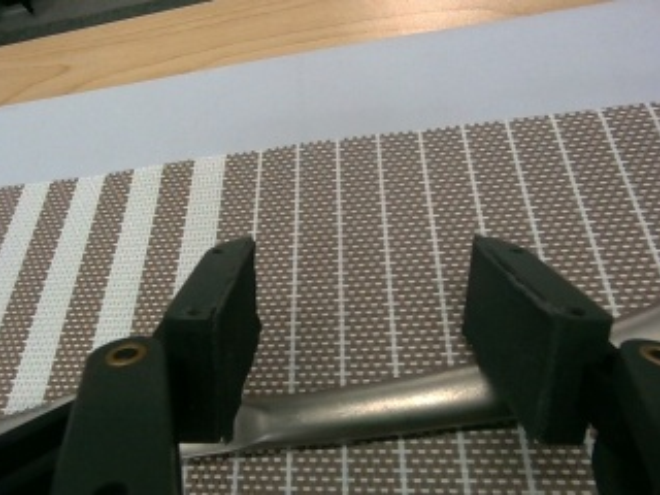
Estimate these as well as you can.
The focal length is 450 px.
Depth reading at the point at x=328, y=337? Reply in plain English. About 11.5 centimeters from the camera.
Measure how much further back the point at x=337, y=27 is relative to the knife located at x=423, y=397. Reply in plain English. 10.2 centimeters farther.
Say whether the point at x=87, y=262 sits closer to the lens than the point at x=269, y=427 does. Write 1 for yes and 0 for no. 0
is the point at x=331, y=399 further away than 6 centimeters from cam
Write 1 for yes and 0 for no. 1
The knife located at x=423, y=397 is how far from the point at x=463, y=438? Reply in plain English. The distance is about 1.2 centimeters.
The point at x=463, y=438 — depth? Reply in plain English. It's 9.8 centimeters away.
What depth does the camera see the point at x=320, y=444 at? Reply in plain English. I'd estimate 10.3 centimeters.
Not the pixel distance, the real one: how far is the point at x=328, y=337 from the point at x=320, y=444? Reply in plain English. They're about 2.5 centimeters apart.
